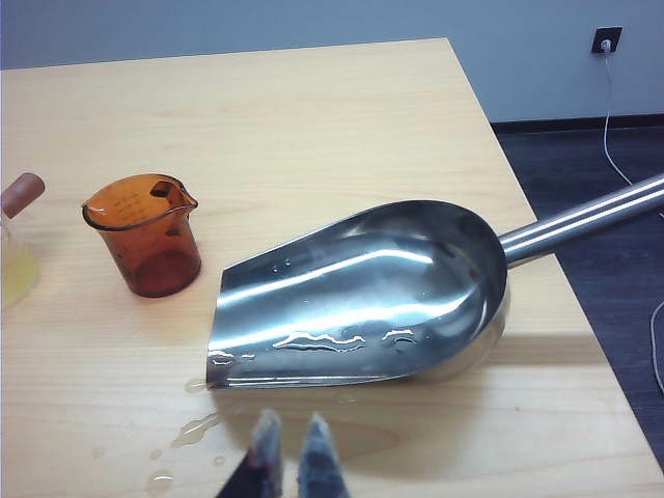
### So how far away from us is the measuring cup at pixel <156, 232> in this picture? Tell me briefly.
Roughly 28.1 centimeters from the viewpoint.

### For my lab report, what is the width of the measuring cup at pixel <156, 232>? Answer in a sentence.
It measures about 6.0 centimeters.

